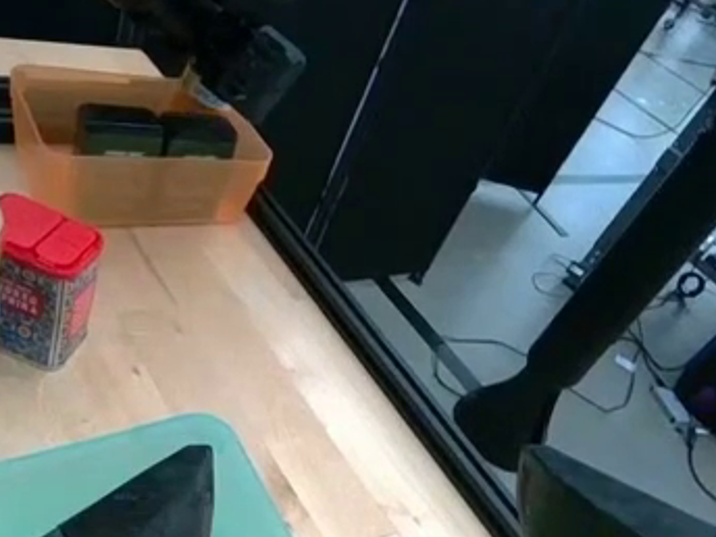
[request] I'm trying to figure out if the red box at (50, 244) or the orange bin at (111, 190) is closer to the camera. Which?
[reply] the red box
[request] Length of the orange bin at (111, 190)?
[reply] 18.7 centimeters
